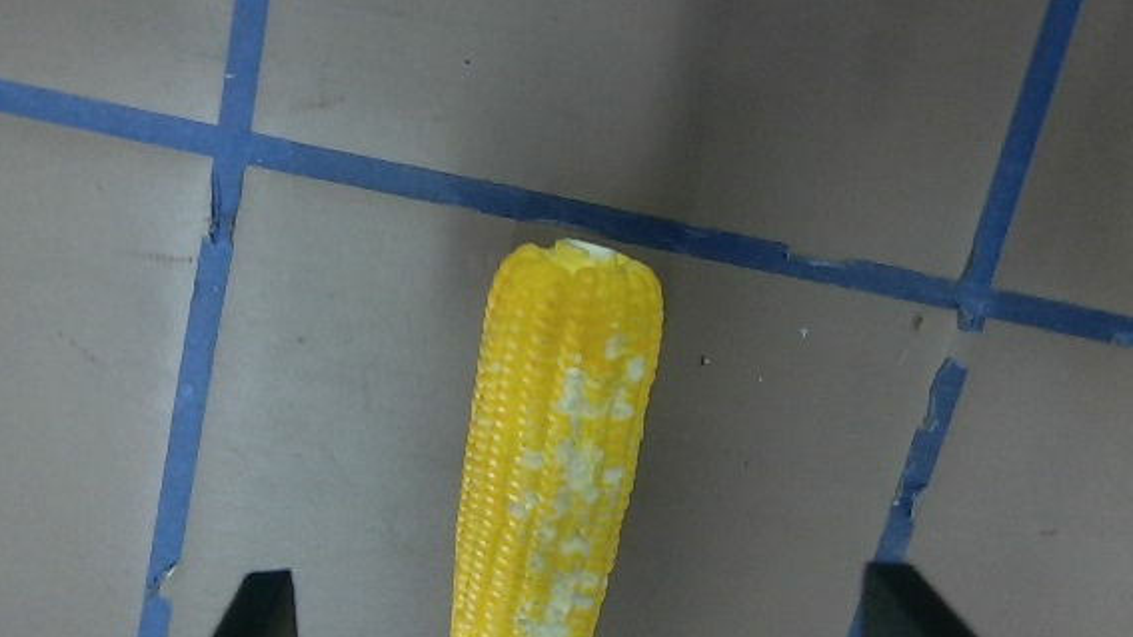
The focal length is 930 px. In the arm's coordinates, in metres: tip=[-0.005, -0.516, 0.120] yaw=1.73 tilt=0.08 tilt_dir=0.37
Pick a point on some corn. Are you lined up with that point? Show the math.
Corn: at (570, 338)
Where the gripper would land: (541, 401)
Gap right in the picture ≈ 0.009 m
Gap up in the picture ≈ 0.018 m
Picture right, in the arm's axes = (cos(yaw), sin(yaw)) = (cos(1.73), sin(1.73)) = (-0.159, 0.987)
Picture up, in the arm's axes = (-sin(yaw), cos(yaw)) = (-0.987, -0.159)
Move = gap right · picture right + gap up · picture up = 0.009 · (-0.159, 0.987) + 0.018 · (-0.987, -0.159) = (-0.019, 0.006) m
Goal = tip + move = (-0.005, -0.516) + (-0.019, 0.006) = (-0.024, -0.510) m
Length of the move = √((-0.019)² + 0.006²) = 0.01992 m
Lined up (within 0.02 m)? 0.01992 < 0.02, so yes
